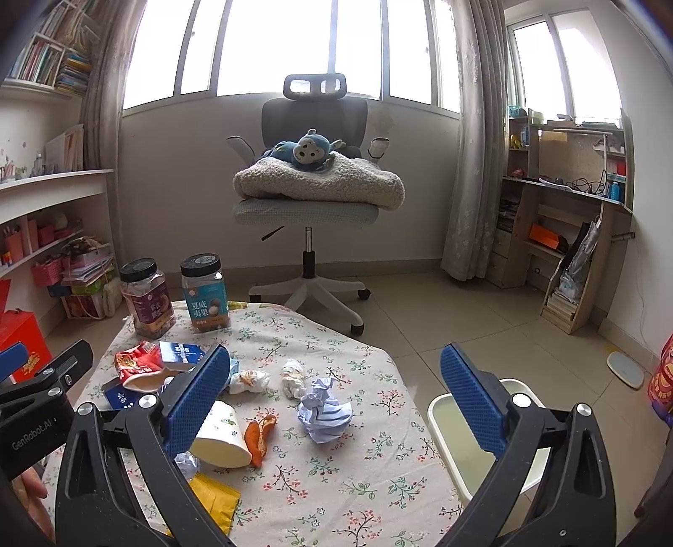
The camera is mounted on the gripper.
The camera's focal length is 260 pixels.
The depth gap between the spot at x=249, y=458 and the farther spot at x=189, y=109 is 77 cm.
Relative to the camera, the spot at x=311, y=65 sits at a depth of 113 cm.
Relative to the camera, the spot at x=448, y=329 sits at a depth of 104 cm.
The image puts the spot at x=480, y=291 at a depth of 140 cm.
